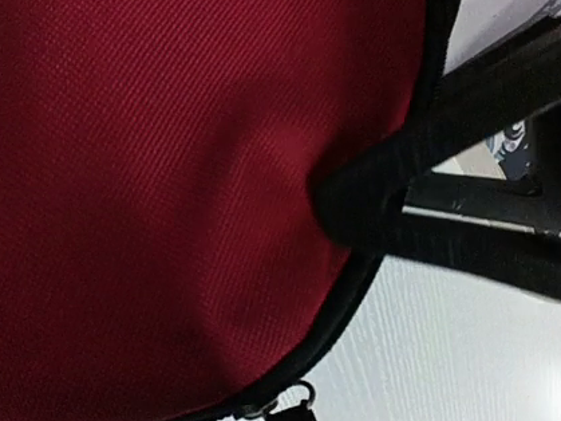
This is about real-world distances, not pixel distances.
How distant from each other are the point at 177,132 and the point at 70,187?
0.030m

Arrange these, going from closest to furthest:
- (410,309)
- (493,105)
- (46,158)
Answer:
(493,105) → (46,158) → (410,309)

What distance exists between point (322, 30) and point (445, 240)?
67 mm

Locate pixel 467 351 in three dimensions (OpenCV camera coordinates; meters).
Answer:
(0.101, 0.077, 0.224)

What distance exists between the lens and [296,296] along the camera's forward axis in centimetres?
12.5

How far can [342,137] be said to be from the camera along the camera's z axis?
0.411 ft

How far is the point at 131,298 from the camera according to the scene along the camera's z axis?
0.368 feet

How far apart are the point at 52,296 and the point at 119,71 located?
58 mm

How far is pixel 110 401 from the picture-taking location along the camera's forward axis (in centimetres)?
11.2

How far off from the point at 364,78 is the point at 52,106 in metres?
0.084

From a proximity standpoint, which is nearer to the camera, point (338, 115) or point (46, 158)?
point (46, 158)

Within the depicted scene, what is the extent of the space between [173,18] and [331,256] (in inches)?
3.01

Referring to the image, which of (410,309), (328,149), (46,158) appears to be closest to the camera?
(46,158)

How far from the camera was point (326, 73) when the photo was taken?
0.399 feet

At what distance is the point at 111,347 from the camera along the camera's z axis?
4.41 inches

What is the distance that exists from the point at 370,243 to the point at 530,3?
0.220 meters

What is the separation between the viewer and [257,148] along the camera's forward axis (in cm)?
11.7

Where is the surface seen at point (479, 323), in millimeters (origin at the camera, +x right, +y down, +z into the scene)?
(108, 61, 225)

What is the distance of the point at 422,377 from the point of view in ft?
0.699

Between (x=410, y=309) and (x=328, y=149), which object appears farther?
(x=410, y=309)

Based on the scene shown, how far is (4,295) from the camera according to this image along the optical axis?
100mm

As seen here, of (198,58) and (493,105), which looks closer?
(493,105)

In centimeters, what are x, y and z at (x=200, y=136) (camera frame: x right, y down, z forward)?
(-2.0, -1.9, 11.2)
